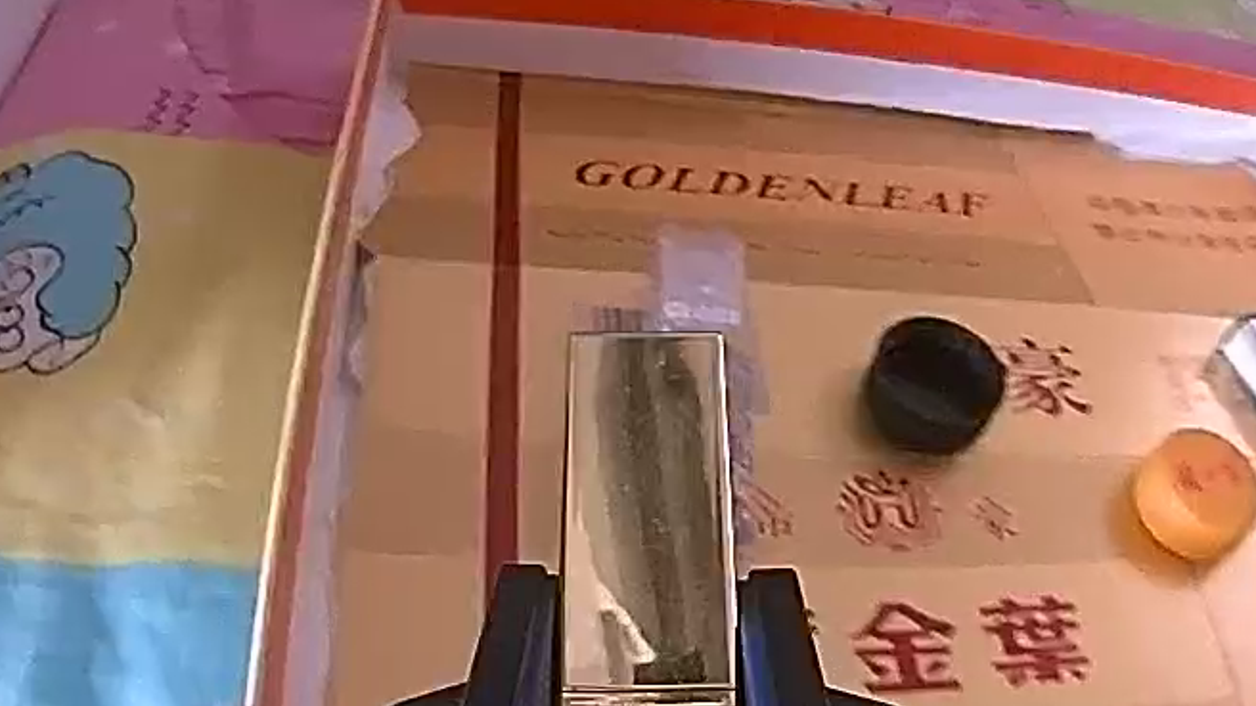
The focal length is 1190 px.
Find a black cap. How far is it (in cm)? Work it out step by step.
Pixel: (939, 377)
Opposite edges: (872, 363), (996, 413)
Apparent size = √((996 - 872)² + (413 - 363)²) = 134 px
True size ≈ 2.9 cm
Depth = focal length × true size / apparent size = 1190 × 2.9 / 134 = 25.8 cm
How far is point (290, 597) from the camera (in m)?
0.18
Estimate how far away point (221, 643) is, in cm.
19.1
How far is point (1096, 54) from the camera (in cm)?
34.2
